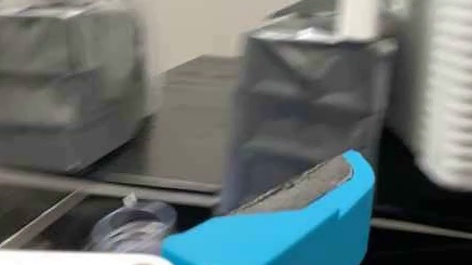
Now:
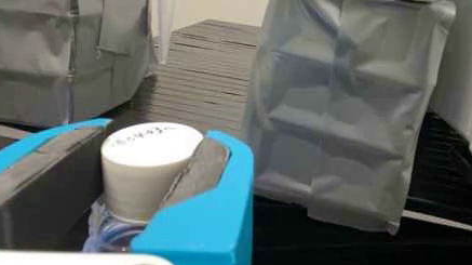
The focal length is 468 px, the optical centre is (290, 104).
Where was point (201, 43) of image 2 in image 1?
[194, 80]
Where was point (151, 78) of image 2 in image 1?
[150, 117]
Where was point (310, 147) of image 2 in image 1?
[285, 170]
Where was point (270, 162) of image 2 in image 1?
[252, 185]
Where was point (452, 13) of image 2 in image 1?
[391, 48]
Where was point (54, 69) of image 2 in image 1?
[59, 121]
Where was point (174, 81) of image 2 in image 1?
[170, 118]
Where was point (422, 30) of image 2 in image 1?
[368, 65]
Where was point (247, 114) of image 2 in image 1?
[230, 145]
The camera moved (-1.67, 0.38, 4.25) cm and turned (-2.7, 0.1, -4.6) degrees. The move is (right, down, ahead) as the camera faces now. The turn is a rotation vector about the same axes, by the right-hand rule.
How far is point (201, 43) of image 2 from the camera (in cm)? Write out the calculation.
Match in image 1: (194, 80)
Lens distortion: small
With the camera's turn undone = (194, 80) rotated by (2.7, -0.1, 4.6) degrees = (196, 50)
Shift in y = 50 - 43 = 7 px, too small to triangulate
Estimated depth ~ 61.8 cm
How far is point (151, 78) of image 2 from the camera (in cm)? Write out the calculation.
Match in image 1: (150, 117)
Lens distortion: small
With the camera's turn undone = (150, 117) rotated by (2.7, -0.1, 4.6) degrees = (149, 84)
Shift in y = 84 - 78 = 6 px, too small to triangulate
Estimated depth ~ 44.0 cm
